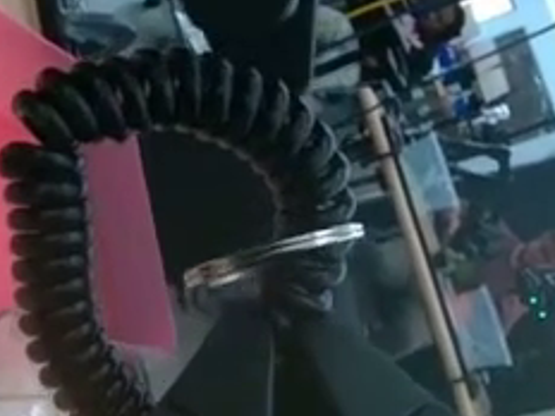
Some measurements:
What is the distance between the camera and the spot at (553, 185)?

~3.82m.

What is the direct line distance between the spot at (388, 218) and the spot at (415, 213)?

~0.82m.

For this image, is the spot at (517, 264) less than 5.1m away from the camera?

Yes.

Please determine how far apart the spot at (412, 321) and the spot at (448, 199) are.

~0.68m.

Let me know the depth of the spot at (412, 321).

~3.42m.

